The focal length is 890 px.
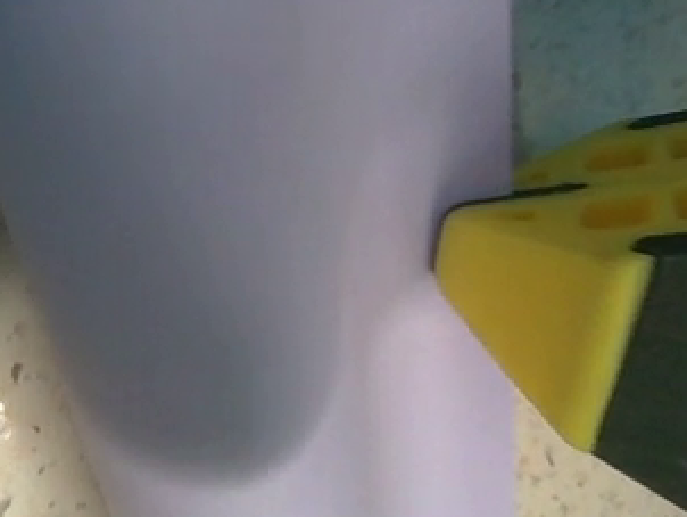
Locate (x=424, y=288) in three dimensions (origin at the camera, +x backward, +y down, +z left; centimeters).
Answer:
(-15.5, 0.5, -1.3)

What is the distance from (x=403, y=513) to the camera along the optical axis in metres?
0.165

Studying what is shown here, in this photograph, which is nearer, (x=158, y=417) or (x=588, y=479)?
(x=158, y=417)

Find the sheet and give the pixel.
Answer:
(251, 124)

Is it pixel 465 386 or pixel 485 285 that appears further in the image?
pixel 465 386

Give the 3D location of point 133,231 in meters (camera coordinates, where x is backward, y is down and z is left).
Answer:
(-0.106, -0.003, 0.026)

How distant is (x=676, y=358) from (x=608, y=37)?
3.14 inches

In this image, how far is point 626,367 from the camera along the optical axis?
0.427 ft

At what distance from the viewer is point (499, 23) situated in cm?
14.6

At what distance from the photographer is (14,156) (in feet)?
0.324

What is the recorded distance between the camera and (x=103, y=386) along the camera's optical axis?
0.113m

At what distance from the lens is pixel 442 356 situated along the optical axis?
163 mm

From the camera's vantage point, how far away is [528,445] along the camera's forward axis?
20.3 cm

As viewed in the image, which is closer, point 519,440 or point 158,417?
point 158,417

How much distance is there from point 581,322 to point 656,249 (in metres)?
0.015

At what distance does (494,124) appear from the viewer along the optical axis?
0.500 ft

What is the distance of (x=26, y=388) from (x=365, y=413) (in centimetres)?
5.8

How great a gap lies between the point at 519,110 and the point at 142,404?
0.300 feet
